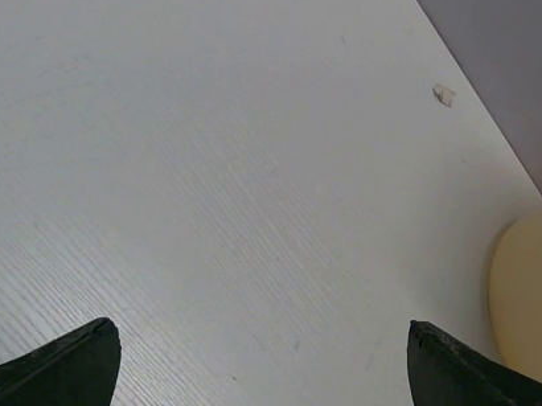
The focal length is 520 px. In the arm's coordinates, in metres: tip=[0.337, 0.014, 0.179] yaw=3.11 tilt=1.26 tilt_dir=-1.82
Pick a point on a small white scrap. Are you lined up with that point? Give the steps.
Small white scrap: at (442, 93)
Going straight down, the gripper lands at: (98, 379)
Error right in the image ≈ 0.287 m
Error up in the image ≈ 0.288 m
Image right, in the arm's axes = (cos(yaw), sin(yaw)) = (cos(3.11), sin(3.11)) = (-1.000, 0.032)
Image up, in the arm's axes = (-sin(yaw), cos(yaw)) = (-0.032, -1.000)
Move = error right × image right + error up × image up = 0.287 × (-1.000, 0.032) + 0.288 × (-0.032, -1.000) = (-0.296, -0.279) m
Goal = tip + move = (0.337, 0.014) + (-0.296, -0.279) = (0.041, -0.265) m
Length of the move = √((-0.296)² + (-0.279)²) = 0.407 m
Lined up (within 0.02 m)? 0.407 ≥ 0.02, so no
